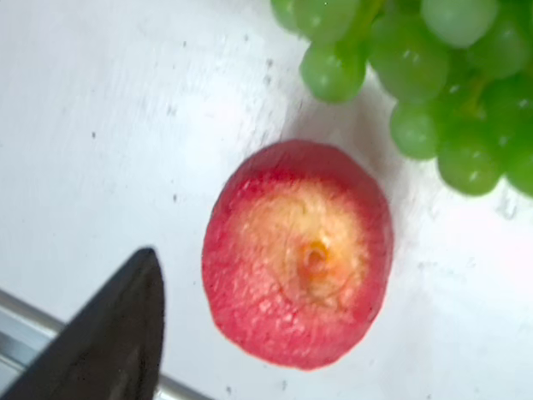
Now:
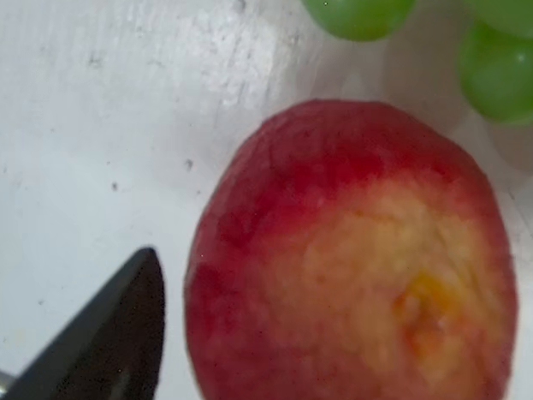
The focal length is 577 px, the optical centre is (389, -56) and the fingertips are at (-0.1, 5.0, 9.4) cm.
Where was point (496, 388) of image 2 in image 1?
[362, 316]
